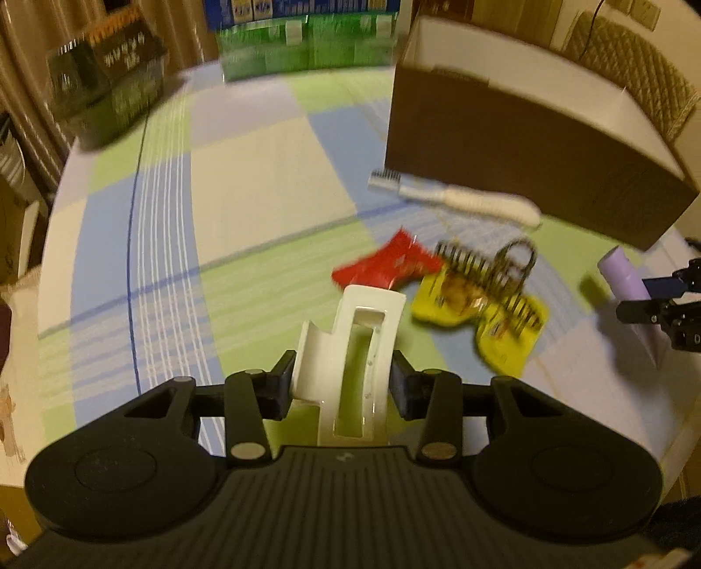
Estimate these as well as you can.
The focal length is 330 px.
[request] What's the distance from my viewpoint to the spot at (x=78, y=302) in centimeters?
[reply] 23.4 centimetres.
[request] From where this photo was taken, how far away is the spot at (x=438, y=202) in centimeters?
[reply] 29.0 centimetres.
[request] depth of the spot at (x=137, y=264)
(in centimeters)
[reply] 25.6 centimetres.
